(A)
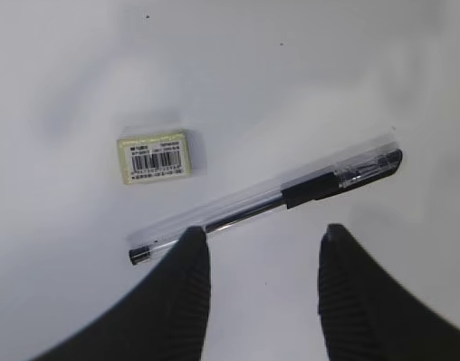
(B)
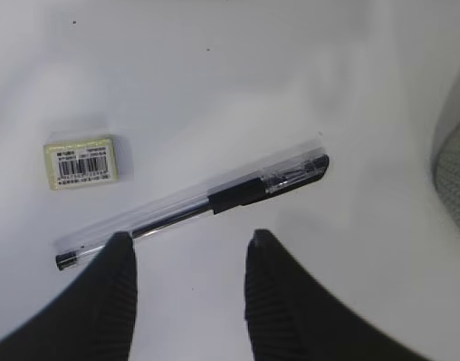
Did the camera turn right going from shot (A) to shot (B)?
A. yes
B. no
A

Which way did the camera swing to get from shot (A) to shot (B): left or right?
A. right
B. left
A

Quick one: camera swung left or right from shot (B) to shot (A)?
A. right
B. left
B

